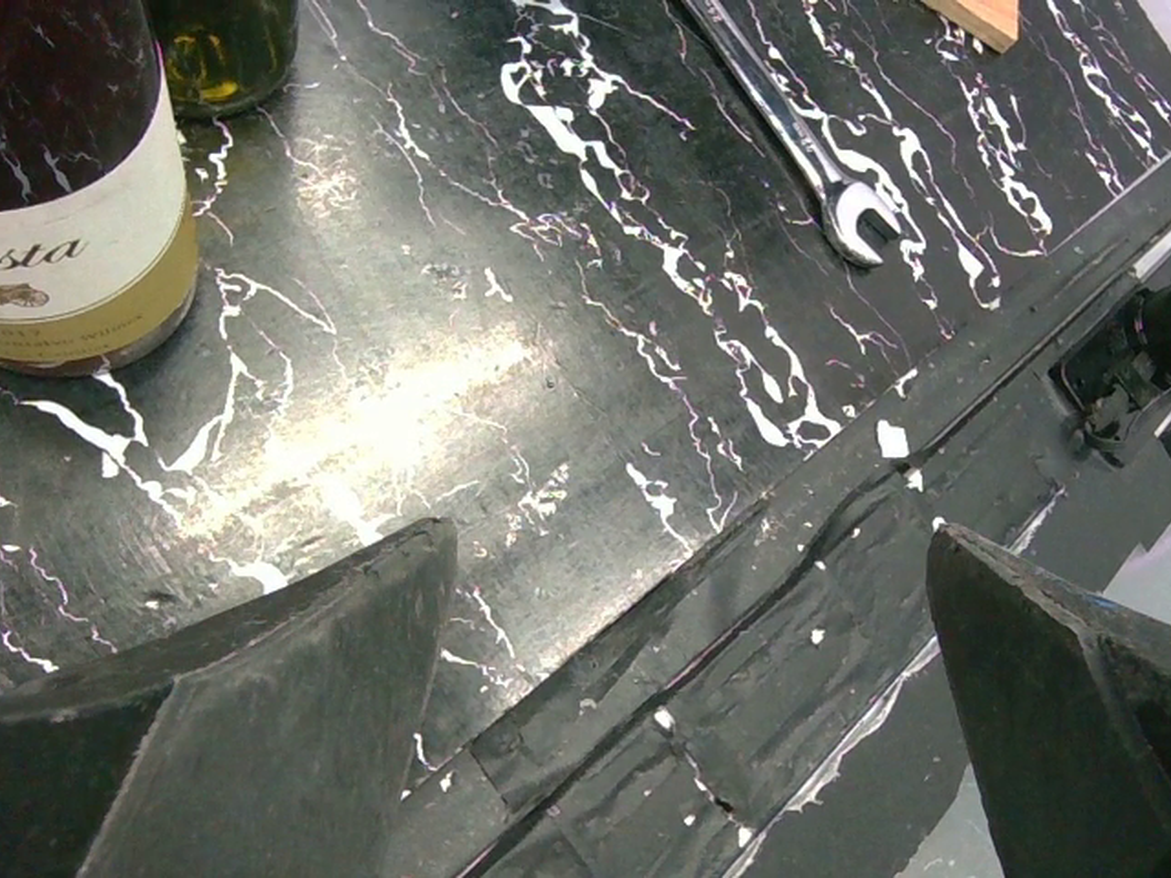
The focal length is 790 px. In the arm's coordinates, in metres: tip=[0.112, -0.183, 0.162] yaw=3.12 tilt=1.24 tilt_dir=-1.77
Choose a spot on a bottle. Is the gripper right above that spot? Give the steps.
Bottle: pixel (66, 218)
Spot straight below the gripper: (497, 616)
Gap right in the image: about -0.121 m
Gap up in the image: about 0.068 m
Image right, in the arm's axes = (cos(yaw), sin(yaw)) = (cos(3.12), sin(3.12)) = (-1.000, 0.022)
Image up, in the arm's axes = (-sin(yaw), cos(yaw)) = (-0.022, -1.000)
Move = gap right * image right + gap up * image up = -0.121 * (-1.000, 0.022) + 0.068 * (-0.022, -1.000) = (0.120, -0.071) m
Goal = tip + move = (0.112, -0.183) + (0.120, -0.071) = (0.232, -0.254) m
Length of the move = sqrt(0.120^2 + (-0.071)^2) = 0.139 m
Lined up (within 0.02 m)? 0.139 >= 0.02, so no
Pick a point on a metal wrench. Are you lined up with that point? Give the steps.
Metal wrench: pixel (853, 202)
Spot straight below the gripper: (497, 616)
Gap right in the image: about 0.159 m
Gap up in the image: about 0.213 m
Image right, in the arm's axes = (cos(yaw), sin(yaw)) = (cos(3.12), sin(3.12)) = (-1.000, 0.022)
Image up, in the arm's axes = (-sin(yaw), cos(yaw)) = (-0.022, -1.000)
Move = gap right * image right + gap up * image up = 0.159 * (-1.000, 0.022) + 0.213 * (-0.022, -1.000) = (-0.164, -0.210) m
Goal = tip + move = (0.112, -0.183) + (-0.164, -0.210) = (-0.052, -0.393) m
Length of the move = sqrt((-0.164)^2 + (-0.210)^2) = 0.266 m
Lined up (within 0.02 m)? 0.266 >= 0.02, so no
